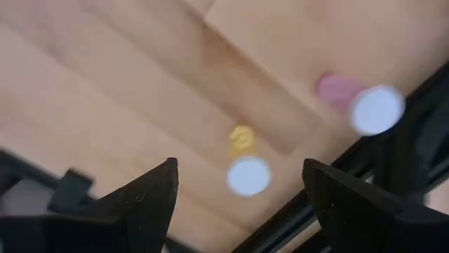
Q1. In this picture, the pinkish white-capped bottle @ (x=371, y=105) is left of the gripper or right?
A1. Right

Q2. In the direction the gripper is pointing, how far off is the orange white-capped bottle @ (x=247, y=169)?
A2. 2 cm

Q3. Range to the pinkish white-capped bottle @ (x=371, y=105)?
A3. 12 cm

